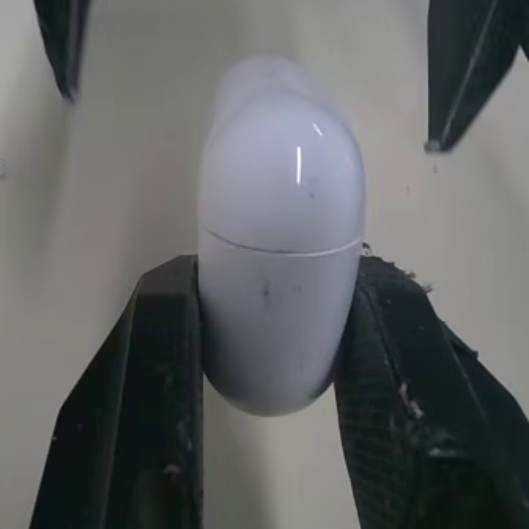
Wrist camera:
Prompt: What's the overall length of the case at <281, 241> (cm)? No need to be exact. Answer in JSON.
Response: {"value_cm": 5}

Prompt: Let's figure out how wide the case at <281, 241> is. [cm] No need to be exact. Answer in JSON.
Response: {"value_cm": 2}

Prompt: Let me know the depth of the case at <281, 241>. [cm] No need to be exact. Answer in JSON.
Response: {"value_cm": 7}

